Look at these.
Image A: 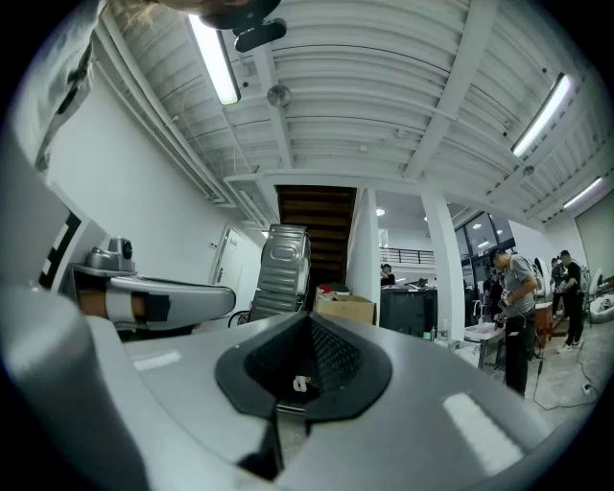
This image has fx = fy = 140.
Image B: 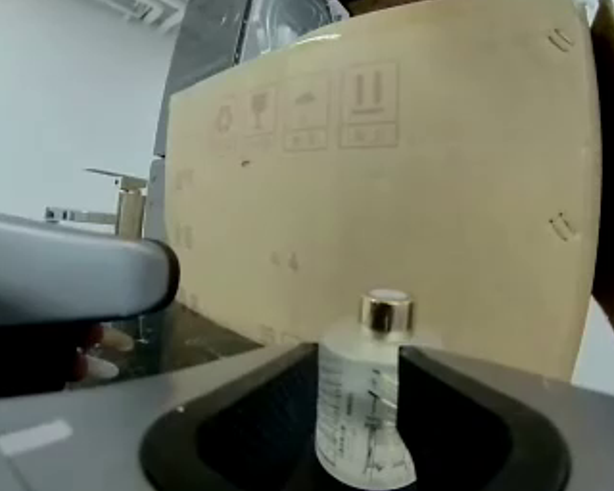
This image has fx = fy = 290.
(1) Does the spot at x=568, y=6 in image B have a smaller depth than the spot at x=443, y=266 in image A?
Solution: Yes
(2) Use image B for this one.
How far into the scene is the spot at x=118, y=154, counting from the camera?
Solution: About 2.16 meters
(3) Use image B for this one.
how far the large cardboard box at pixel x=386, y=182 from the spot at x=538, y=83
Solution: About 0.13 meters
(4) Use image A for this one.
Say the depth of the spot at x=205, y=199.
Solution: About 2.28 meters
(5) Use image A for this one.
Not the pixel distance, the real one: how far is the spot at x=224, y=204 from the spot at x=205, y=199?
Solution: About 0.35 meters
